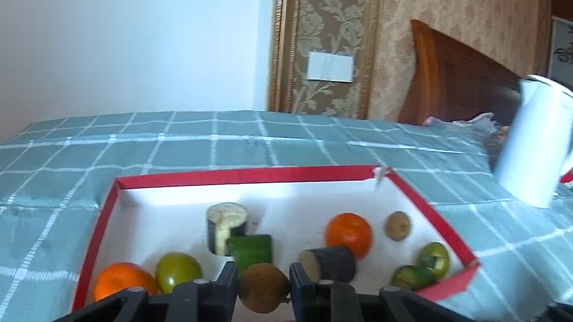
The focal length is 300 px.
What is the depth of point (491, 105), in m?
1.28
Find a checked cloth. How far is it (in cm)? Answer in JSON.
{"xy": [192, 142], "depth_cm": 47.2}
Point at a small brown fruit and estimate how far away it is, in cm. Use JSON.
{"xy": [397, 226], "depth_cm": 27.4}
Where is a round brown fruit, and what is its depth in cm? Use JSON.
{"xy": [264, 288], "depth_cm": 13.3}
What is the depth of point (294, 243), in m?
0.27
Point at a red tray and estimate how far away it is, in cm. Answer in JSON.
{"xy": [433, 216], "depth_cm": 27.6}
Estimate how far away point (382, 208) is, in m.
0.34
